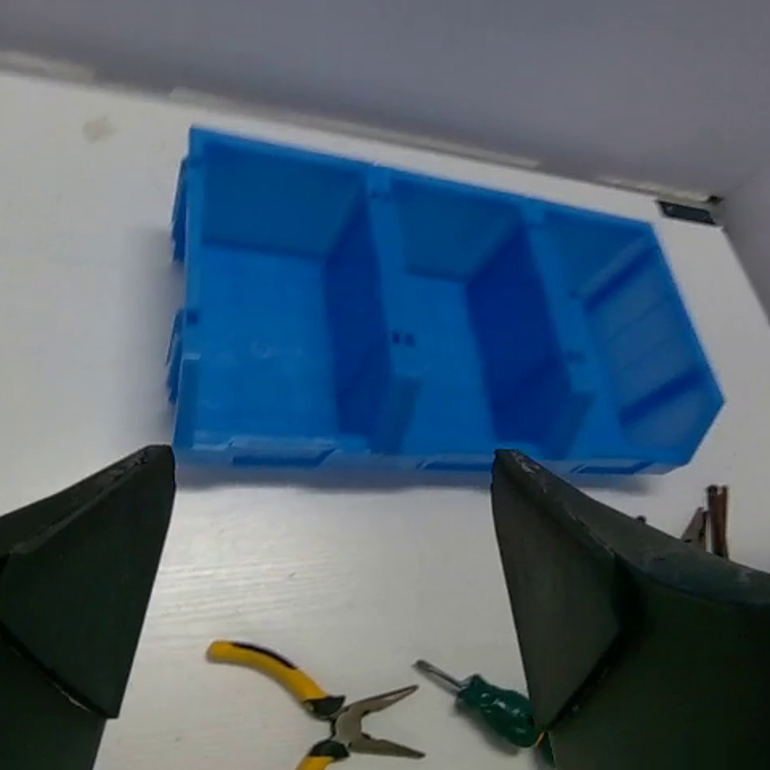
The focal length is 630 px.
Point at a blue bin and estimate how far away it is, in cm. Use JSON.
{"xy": [376, 316], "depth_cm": 47.0}
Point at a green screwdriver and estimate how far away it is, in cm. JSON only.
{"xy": [504, 709], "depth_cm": 43.9}
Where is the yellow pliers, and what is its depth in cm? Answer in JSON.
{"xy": [348, 738], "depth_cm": 41.6}
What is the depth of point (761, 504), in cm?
66.3
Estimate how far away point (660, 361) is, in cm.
59.9
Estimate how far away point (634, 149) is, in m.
0.83
